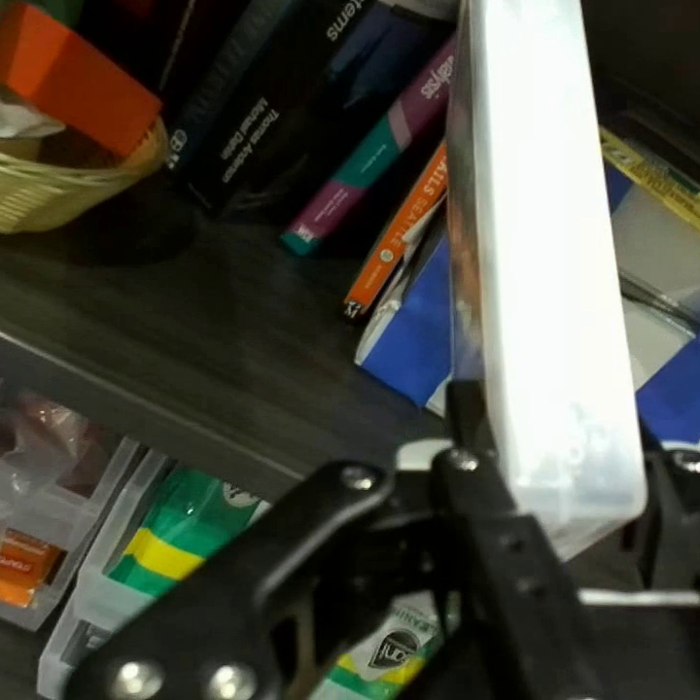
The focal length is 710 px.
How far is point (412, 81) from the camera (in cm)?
41.3
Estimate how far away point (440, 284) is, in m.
0.39
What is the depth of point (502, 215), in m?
0.14
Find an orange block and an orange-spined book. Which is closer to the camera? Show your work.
Orange block: at (40, 59), depth ~ 32.5 cm
Orange-spined book: at (429, 191), depth ~ 39.6 cm
Comparison: 32.5 < 39.6
Closer: orange block
